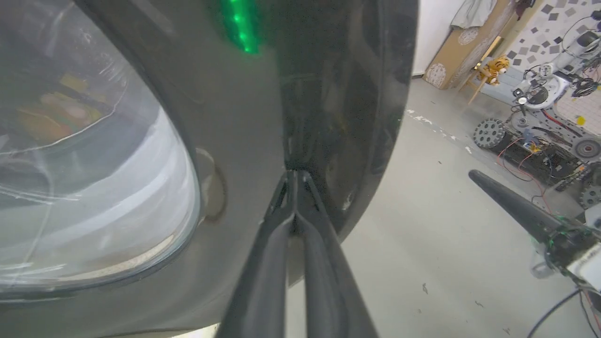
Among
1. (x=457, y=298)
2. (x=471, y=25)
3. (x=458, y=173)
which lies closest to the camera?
(x=457, y=298)

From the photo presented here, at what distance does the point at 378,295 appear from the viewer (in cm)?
62.8

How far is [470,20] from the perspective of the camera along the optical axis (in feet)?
8.238

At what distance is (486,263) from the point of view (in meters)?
0.800

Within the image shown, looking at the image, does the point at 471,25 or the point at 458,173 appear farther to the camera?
the point at 471,25

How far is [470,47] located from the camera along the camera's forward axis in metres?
2.708

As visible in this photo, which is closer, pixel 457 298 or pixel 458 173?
pixel 457 298

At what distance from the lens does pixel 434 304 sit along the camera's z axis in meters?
0.641

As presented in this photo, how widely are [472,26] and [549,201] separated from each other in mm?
2242

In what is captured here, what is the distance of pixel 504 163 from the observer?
1.558m

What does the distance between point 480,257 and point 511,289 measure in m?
0.126

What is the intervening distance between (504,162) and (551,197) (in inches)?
13.24

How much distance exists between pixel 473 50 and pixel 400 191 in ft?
9.293

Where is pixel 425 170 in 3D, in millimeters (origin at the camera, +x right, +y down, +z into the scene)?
(670, 35, 1199)

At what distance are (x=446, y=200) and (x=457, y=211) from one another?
0.204ft

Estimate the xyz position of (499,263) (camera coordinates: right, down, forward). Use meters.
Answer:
(0.744, 0.368, 0.812)

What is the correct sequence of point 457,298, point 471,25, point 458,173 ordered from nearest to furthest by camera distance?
point 457,298, point 458,173, point 471,25

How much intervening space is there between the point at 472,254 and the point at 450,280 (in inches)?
7.70

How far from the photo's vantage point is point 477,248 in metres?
0.853

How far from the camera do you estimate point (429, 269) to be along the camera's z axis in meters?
0.730

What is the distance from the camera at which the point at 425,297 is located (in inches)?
25.63

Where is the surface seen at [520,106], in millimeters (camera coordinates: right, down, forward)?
(1559, -402, 1531)
